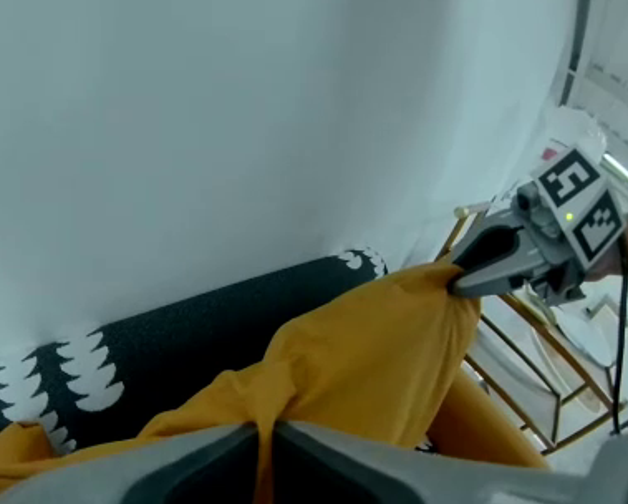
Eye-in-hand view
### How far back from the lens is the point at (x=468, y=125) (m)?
Depth: 0.602 metres.

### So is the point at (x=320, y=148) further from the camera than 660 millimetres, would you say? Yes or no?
no

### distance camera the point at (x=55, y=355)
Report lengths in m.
Maybe 0.137 metres.

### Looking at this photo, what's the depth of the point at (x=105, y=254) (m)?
Approximately 0.170 metres.

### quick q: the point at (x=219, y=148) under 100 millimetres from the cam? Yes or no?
no

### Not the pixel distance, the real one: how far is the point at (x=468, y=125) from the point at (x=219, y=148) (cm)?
About 65.9 centimetres, straight-line.

